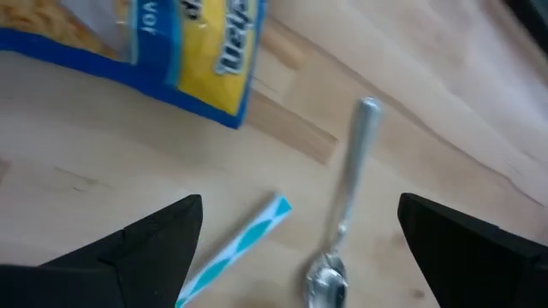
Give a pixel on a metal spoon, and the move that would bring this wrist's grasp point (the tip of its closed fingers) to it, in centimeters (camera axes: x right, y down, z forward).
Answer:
[345, 216], offset (4.5, 2.8, 11.3)

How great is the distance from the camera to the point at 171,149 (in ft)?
0.532

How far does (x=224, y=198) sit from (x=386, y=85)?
149 mm

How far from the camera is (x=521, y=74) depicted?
0.909ft

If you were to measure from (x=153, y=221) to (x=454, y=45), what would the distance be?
0.269 m

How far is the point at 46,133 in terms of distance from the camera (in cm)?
13.8

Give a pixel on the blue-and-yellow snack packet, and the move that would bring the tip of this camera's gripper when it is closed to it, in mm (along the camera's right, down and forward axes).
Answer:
(185, 51), offset (-50, -65, 11)

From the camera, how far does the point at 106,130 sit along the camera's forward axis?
148mm

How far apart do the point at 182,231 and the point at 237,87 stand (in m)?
0.077

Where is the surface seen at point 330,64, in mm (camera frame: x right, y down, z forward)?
(37, -64, 192)

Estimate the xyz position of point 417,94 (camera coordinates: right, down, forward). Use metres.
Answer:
(0.117, -0.052, 0.229)

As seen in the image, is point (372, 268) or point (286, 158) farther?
point (372, 268)

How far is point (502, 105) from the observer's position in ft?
0.901

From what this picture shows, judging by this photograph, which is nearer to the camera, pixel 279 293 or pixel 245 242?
pixel 245 242

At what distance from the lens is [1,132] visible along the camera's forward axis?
0.430 feet

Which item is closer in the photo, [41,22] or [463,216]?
[463,216]

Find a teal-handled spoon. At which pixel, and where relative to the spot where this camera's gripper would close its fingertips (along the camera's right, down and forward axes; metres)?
(235, 251), offset (-0.036, 0.042, 0.068)

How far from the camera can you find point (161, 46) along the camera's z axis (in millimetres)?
118

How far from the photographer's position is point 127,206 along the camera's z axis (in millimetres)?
158

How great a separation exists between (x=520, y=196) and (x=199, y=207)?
0.374 meters
